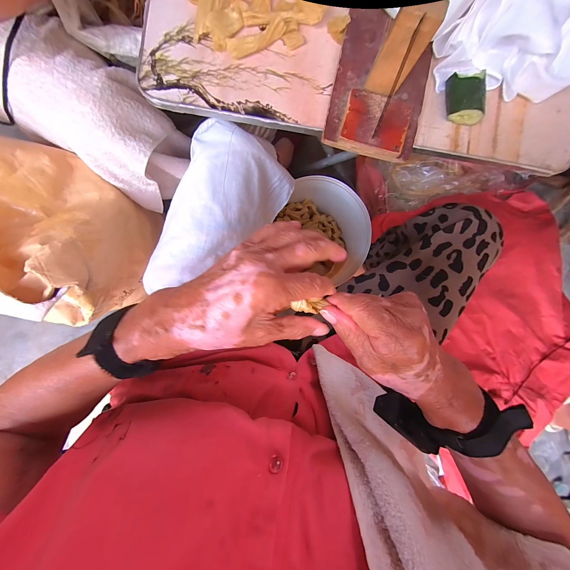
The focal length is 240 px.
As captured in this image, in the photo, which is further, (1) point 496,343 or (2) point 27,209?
(1) point 496,343

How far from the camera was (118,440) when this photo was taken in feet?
0.638

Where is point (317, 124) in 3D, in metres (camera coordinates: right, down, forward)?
(0.043, -0.213, 0.319)

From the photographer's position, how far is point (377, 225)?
79.0cm

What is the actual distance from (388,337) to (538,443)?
52.12 inches

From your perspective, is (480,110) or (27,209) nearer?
(480,110)

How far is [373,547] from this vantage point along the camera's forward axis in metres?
0.175

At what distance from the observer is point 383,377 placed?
0.188m

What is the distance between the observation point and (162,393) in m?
0.258

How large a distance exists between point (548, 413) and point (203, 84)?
93.3cm

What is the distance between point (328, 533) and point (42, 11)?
78.6 centimetres

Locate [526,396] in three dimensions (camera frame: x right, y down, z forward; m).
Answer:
(0.553, 0.256, 0.553)

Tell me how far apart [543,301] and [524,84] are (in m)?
0.571

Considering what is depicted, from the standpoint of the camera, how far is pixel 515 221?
2.051ft

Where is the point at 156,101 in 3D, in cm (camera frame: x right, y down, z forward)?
(-16.7, -23.8, 31.3)

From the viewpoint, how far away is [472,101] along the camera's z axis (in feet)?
0.958

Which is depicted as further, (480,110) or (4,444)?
(480,110)

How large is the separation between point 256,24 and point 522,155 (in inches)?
15.74

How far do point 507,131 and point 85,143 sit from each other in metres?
0.609

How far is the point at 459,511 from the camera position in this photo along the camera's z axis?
242 millimetres

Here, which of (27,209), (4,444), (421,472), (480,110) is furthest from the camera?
(27,209)

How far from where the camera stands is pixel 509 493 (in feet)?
0.663

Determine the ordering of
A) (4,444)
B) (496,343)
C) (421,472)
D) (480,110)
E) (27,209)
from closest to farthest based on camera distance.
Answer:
(4,444), (480,110), (421,472), (27,209), (496,343)
